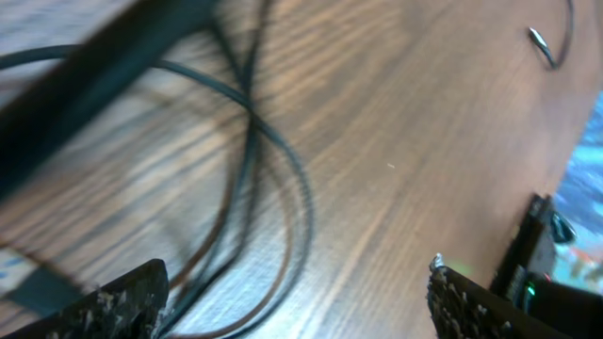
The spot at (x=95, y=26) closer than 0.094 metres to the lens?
No
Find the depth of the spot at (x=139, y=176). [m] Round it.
Approximately 0.14 metres
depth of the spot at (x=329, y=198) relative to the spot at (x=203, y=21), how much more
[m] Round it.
Approximately 0.05 metres
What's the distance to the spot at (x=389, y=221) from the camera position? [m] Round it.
Approximately 0.25 metres
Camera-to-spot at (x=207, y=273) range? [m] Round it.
Approximately 0.16 metres
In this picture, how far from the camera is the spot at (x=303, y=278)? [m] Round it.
Approximately 0.20 metres
